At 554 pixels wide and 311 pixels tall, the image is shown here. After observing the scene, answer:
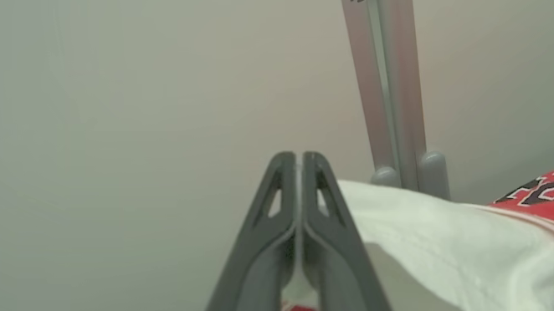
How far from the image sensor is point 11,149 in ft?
1.37

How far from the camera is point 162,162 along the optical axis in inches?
18.27

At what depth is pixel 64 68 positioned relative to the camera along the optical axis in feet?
1.30

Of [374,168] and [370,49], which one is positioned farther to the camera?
[374,168]

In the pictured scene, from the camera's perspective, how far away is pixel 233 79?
442mm

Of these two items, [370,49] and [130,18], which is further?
[370,49]

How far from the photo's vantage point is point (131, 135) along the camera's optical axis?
442mm

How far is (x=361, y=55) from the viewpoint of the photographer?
467 mm

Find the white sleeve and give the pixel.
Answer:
(468, 275)

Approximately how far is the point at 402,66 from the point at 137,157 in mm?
323

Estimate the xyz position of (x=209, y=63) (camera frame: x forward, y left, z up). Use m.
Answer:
(0.428, 0.070, 0.098)

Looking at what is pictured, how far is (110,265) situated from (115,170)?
133mm

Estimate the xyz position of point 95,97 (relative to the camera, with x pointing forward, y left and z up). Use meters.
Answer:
(0.415, 0.183, 0.059)

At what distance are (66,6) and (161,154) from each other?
0.571 feet

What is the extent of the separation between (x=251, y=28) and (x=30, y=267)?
1.233 ft

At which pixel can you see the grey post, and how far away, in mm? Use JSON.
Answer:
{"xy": [373, 23], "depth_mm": 454}

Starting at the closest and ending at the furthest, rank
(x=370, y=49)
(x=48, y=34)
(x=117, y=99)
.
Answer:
(x=48, y=34) → (x=117, y=99) → (x=370, y=49)

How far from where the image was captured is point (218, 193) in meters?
0.50

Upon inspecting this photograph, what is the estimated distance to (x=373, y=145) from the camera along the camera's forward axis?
0.53 meters
